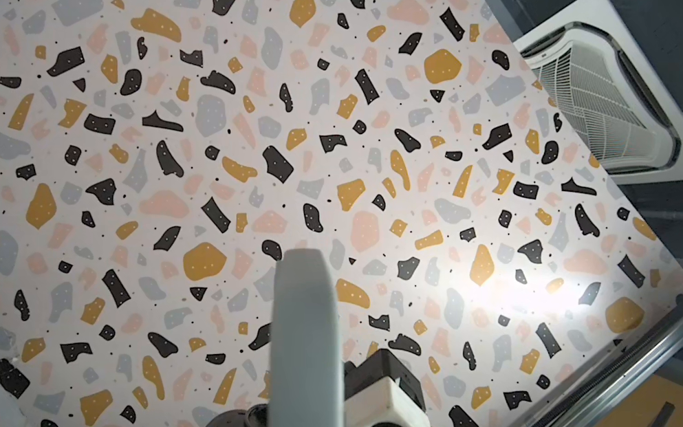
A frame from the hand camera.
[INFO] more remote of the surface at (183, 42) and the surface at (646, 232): The surface at (646, 232).
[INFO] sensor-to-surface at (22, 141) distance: 65.3 centimeters.
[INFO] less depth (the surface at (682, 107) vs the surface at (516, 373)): The surface at (516, 373).
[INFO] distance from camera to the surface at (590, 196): 85.4 centimeters.
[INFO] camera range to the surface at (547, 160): 84.6 centimeters.
